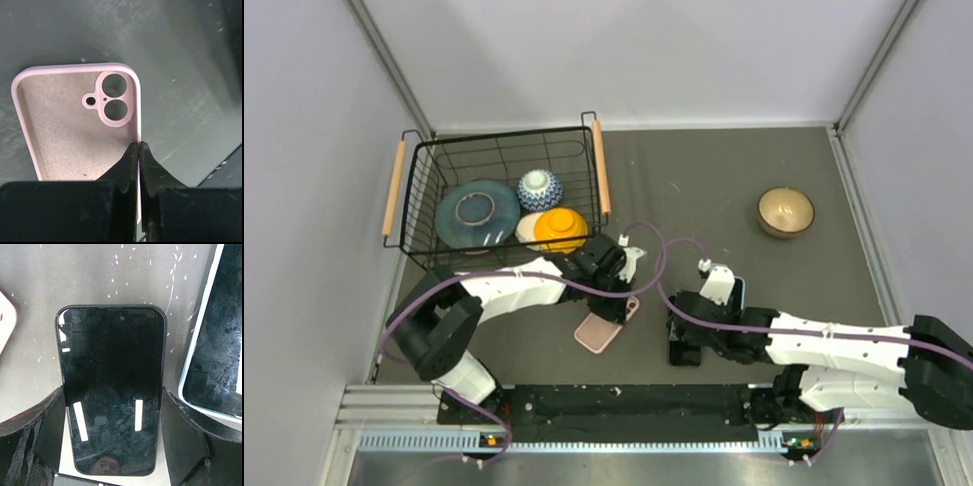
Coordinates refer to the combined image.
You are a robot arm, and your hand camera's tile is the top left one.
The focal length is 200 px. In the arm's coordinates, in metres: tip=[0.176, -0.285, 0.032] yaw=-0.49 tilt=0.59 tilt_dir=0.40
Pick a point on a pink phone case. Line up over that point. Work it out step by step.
Pink phone case: pixel (64, 126)
Where the gripper would land: (130, 135)
Gap right in the picture ≈ -0.050 m
Gap up in the picture ≈ 0.020 m
Picture right, in the arm's axes = (cos(yaw), sin(yaw)) = (cos(-0.49), sin(-0.49)) = (0.882, -0.471)
Picture up, in the arm's axes = (-sin(yaw), cos(yaw)) = (0.471, 0.882)
Move = gap right · picture right + gap up · picture up = -0.050 · (0.882, -0.471) + 0.020 · (0.471, 0.882) = (-0.035, 0.041) m
Target = tip + move = (0.176, -0.285) + (-0.035, 0.041) = (0.141, -0.244) m
Distance to move = √((-0.035)² + 0.041²) = 0.054 m
Lined up before moving (within 0.02 m)? 0.054 ≥ 0.02, so no
